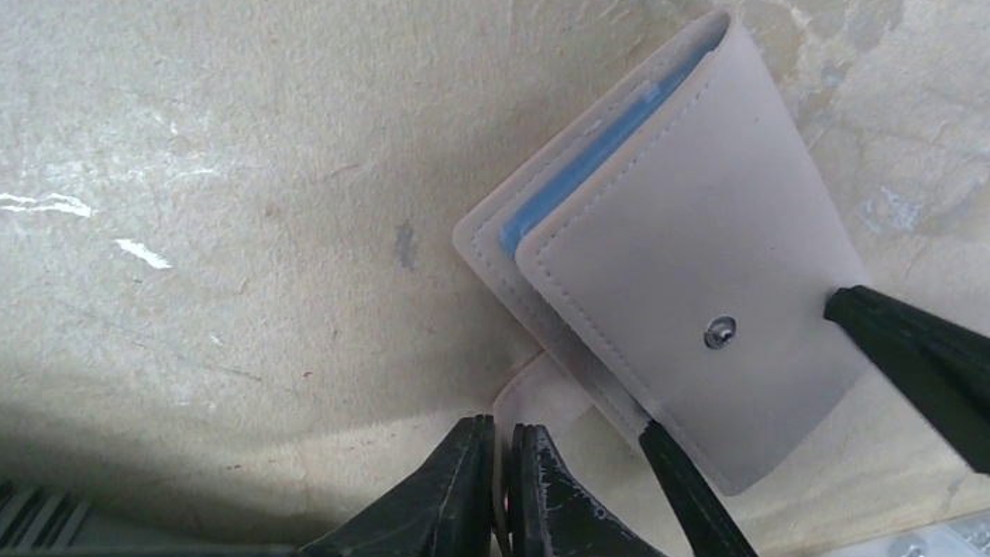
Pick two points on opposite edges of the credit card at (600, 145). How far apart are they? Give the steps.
Real size ≈ 6.0 cm
Opposite edges: (502, 247), (700, 43)
Size in the image = sqrt((700 - 502)^2 + (247 - 43)^2) = 284 px
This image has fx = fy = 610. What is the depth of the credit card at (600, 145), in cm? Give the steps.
Distance from the camera = focal length * real size / size in the image = 610 * 6.0 / 284 = 12.9 cm
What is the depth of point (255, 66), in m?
0.117
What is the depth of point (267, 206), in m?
0.127
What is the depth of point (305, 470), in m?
0.154
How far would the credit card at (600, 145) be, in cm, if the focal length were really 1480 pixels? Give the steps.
Distance from the camera = focal length * real size / size in the image = 1480 * 6.0 / 284 = 31.3 cm
